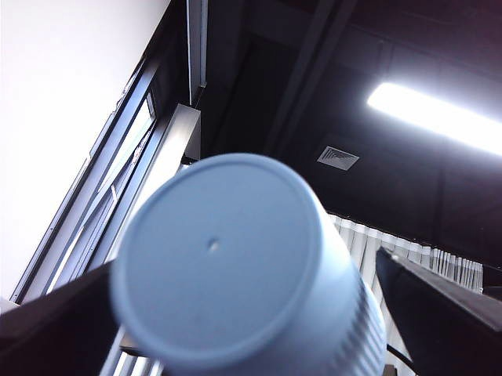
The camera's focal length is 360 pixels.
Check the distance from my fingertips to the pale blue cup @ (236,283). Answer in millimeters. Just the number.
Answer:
49
